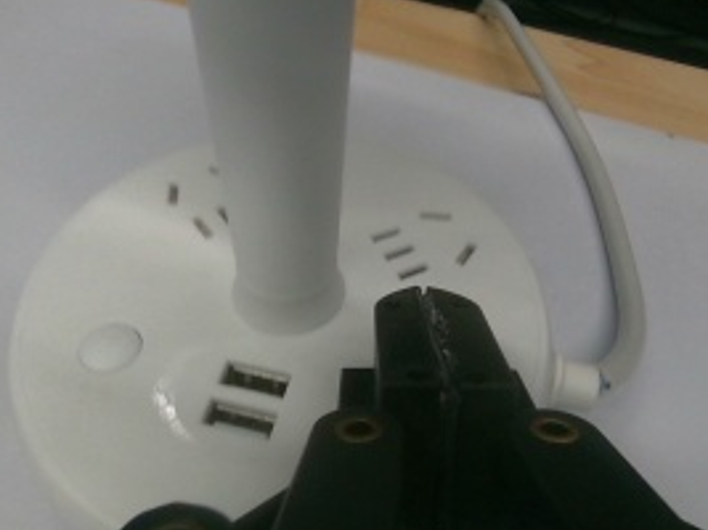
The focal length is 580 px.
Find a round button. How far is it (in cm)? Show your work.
Position in the image: (112, 348)
Opposite edges: (90, 367), (131, 326)
Size in pixels = sqrt((131 - 90)^2 + (367 - 326)^2) = 58 px
Physical size ≈ 1.1 cm
Distance = focal length * physical size / size in pixels = 580 * 1.1 / 58 = 11.0 cm
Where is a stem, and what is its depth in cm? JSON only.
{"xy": [277, 152], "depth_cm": 8.8}
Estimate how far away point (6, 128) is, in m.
0.20
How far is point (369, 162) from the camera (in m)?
0.16
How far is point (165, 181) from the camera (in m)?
0.15
